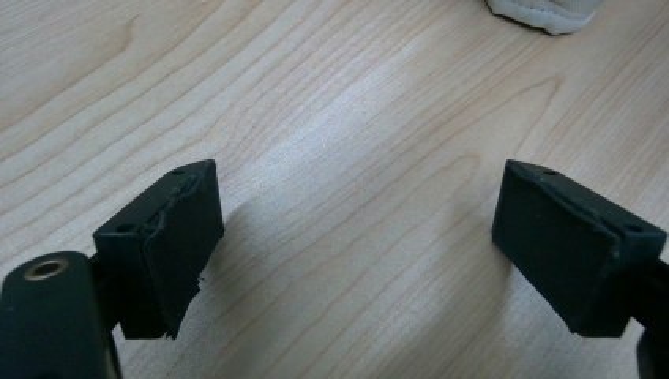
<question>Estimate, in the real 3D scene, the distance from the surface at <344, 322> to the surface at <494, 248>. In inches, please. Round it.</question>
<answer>2 in.</answer>
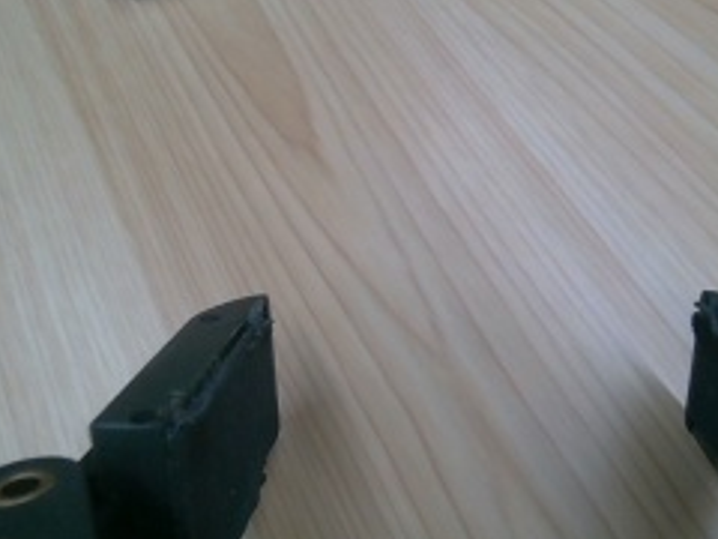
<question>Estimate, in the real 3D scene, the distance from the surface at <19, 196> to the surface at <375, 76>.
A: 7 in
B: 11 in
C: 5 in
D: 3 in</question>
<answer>D</answer>
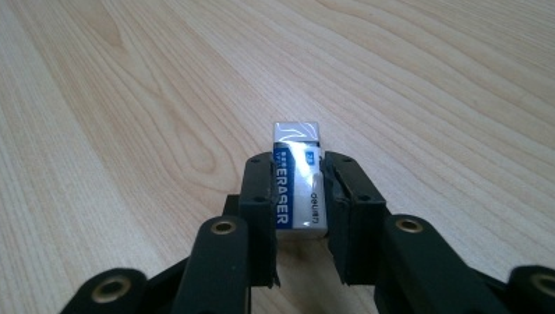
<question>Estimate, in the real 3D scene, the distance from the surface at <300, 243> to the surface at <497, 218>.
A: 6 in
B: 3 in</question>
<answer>B</answer>
